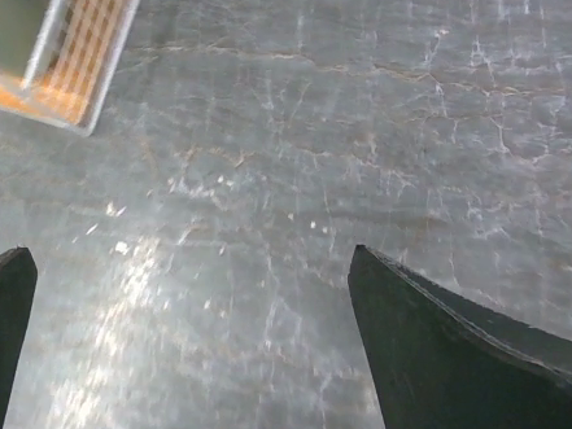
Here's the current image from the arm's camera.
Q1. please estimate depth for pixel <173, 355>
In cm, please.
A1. 32.8 cm

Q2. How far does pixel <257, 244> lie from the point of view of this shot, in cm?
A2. 33.0 cm

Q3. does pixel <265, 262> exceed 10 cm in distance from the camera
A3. Yes

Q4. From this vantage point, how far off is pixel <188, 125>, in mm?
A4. 341 mm

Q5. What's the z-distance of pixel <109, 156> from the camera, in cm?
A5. 34.4 cm

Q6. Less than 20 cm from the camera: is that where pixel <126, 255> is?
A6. No

